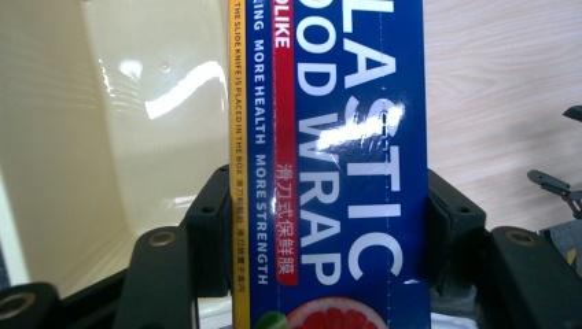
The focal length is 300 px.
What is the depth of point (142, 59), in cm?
31.9
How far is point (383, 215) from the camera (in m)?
0.08
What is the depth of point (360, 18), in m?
0.08
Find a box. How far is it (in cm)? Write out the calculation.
Location: (330, 185)
Edges: (230, 164), (425, 162)
Size in pixels = √((425 - 230)² + (164 - 162)²) = 195 px
Actual size ≈ 5.4 cm
Distance from the camera = focal length · actual size / size in pixels = 300 · 5.4 / 195 = 8.3 cm
